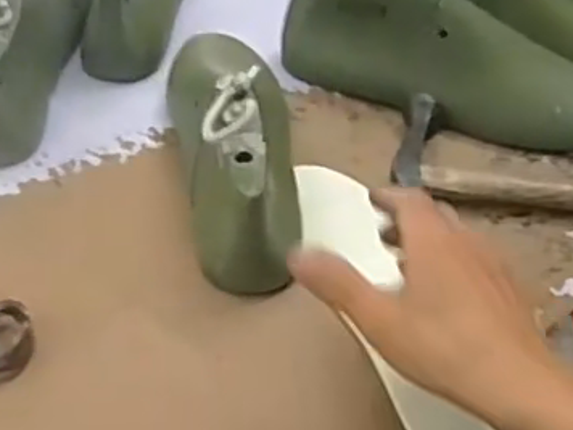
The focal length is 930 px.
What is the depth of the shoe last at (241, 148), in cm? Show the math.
Edges: (213, 33), (265, 296)
Physical size ≈ 17.4 cm
Apparent size = √((265 − 213)² + (296 − 33)²) = 268 px
Distance from the camera = focal length × physical size / apparent size = 930 × 17.4 / 268 = 60.4 cm
